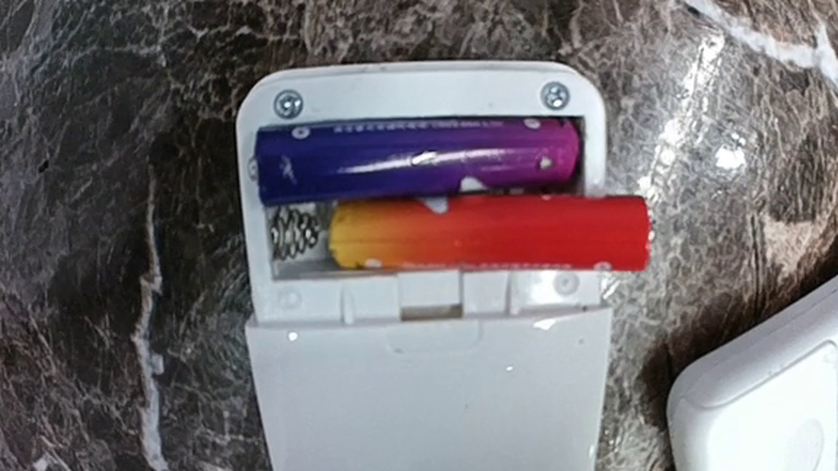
- Trimming the image from the bottom edge upward, which of the white remote control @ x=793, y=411 or the blue-purple cylindrical battery @ x=385, y=156 stays visible longer?
Options: the blue-purple cylindrical battery | the white remote control
- the blue-purple cylindrical battery
- If the blue-purple cylindrical battery @ x=385, y=156 and the white remote control traded places in a tray, with the white remote control moving to where the blue-purple cylindrical battery @ x=385, y=156 is, which way in the image would the white remote control move, right or left?
Options: left | right
- left
- Working up from the photo's lower edge, would the blue-purple cylindrical battery @ x=385, y=156 be met later than the white remote control?
Options: no | yes
- yes
- Of the blue-purple cylindrical battery @ x=385, y=156 or the white remote control, which would a left-moving sweep hit last?
Options: the blue-purple cylindrical battery | the white remote control
- the blue-purple cylindrical battery
